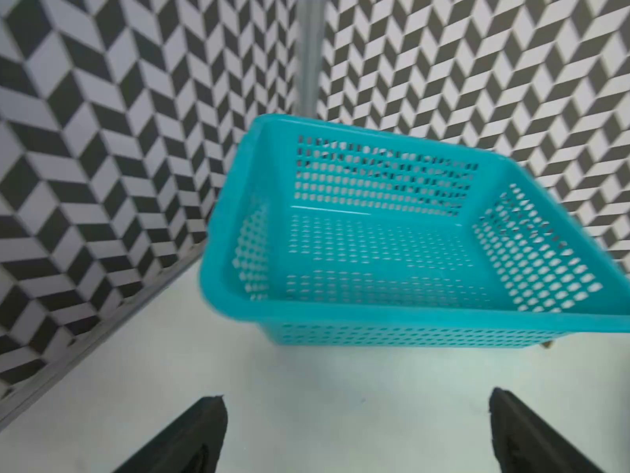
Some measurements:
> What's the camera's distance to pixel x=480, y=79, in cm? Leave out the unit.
36.1
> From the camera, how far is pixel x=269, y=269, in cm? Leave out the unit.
29.5
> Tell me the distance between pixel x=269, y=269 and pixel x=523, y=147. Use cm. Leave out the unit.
39.3
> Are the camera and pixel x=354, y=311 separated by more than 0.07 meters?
yes
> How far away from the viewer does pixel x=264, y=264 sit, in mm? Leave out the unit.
276
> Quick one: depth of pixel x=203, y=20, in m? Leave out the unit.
0.282
